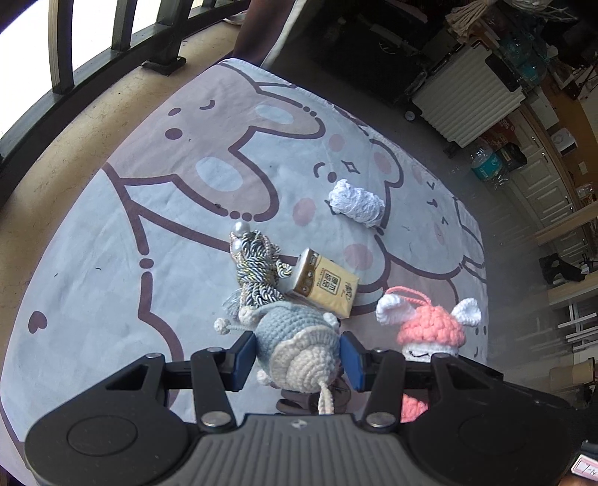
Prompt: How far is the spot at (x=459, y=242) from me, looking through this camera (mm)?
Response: The camera is 530 mm from the spot at (x=459, y=242).

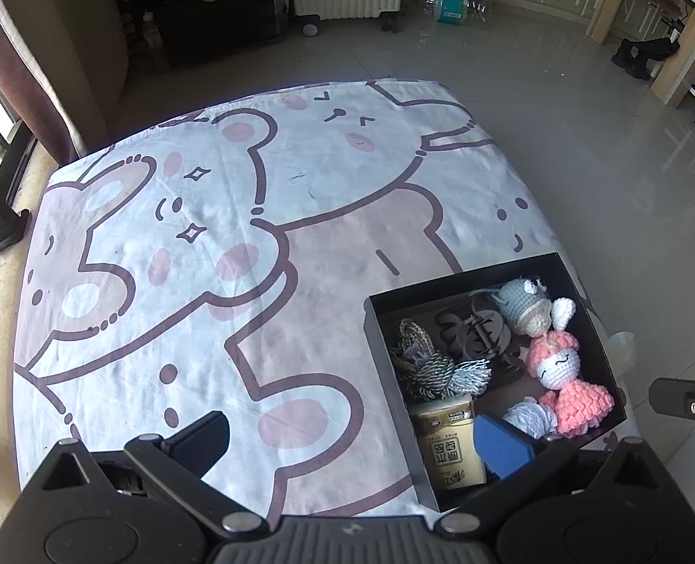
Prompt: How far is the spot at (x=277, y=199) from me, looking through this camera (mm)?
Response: The camera is 427 mm from the spot at (x=277, y=199).

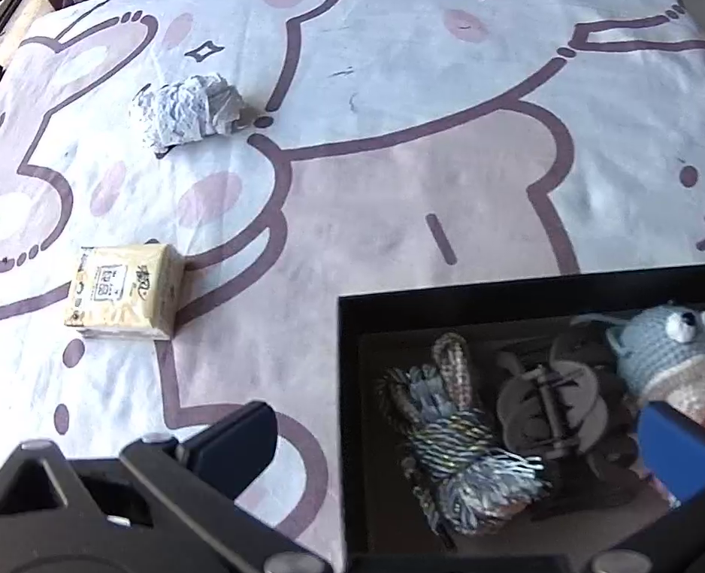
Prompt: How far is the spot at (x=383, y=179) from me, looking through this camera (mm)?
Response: The camera is 345 mm from the spot at (x=383, y=179).

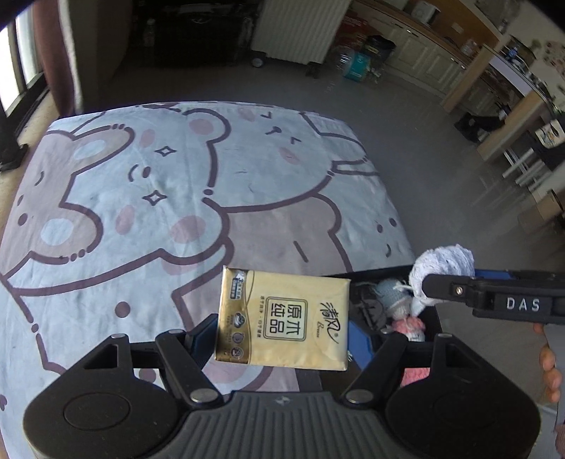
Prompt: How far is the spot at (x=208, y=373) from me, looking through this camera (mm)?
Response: The camera is 270 mm from the spot at (x=208, y=373).

